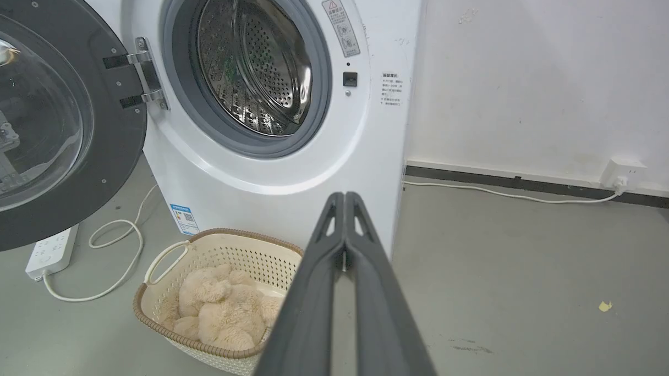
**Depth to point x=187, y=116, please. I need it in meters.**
The depth is 0.567 meters.

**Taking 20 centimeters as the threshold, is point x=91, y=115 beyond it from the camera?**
yes

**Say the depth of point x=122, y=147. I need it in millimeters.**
Its depth is about 522 millimeters.

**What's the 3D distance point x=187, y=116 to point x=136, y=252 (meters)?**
It's about 0.481 meters.

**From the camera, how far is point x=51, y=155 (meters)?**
0.447 meters from the camera.

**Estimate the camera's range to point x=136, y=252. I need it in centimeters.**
Depth: 78.2 centimeters.

